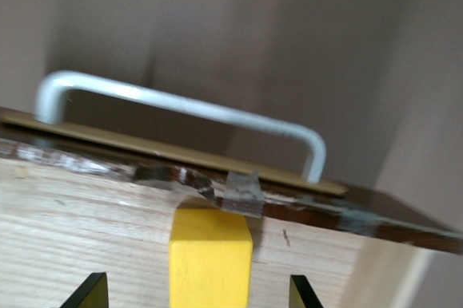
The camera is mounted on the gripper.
Prompt: To aim at the yellow block, where should the TCP go, across and up or down?
Response: right: 4 mm, up: 3 mm

Prompt: Tell me the up/down offset of the handle relative to the end effector's line of sight in the wrist image.
Response: up: 105 mm

Prompt: How far should the end effector advance along its axis to be level with the yellow block?
Response: 19 mm

Prompt: What's the forward offset of the handle from the fingertips along the tool axis?
Response: 17 mm

